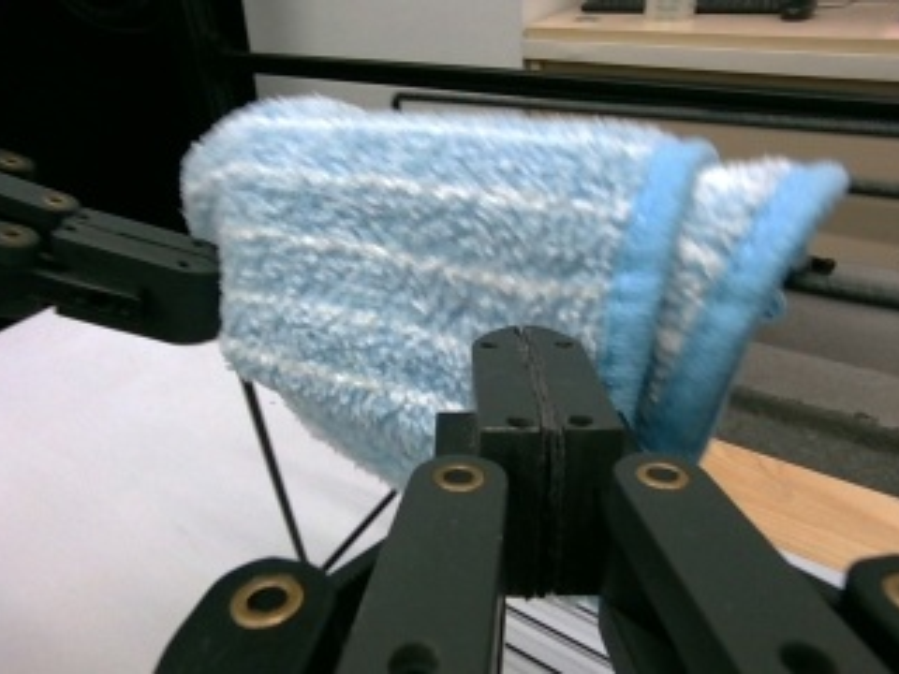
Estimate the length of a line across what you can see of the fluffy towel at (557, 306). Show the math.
True size: about 12.3 cm
Edges: (223, 281), (758, 322)
Apparent size = sqrt((758 - 223)^2 + (322 - 281)^2) = 537 px
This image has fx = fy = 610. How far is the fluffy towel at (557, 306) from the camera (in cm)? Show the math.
Depth = focal length * true size / apparent size = 610 * 12.3 / 537 = 14.0 cm
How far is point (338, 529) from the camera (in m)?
0.393
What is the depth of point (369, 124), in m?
0.146
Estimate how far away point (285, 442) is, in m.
0.462
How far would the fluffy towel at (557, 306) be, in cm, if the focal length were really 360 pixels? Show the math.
Depth = focal length * true size / apparent size = 360 * 12.3 / 537 = 8.2 cm
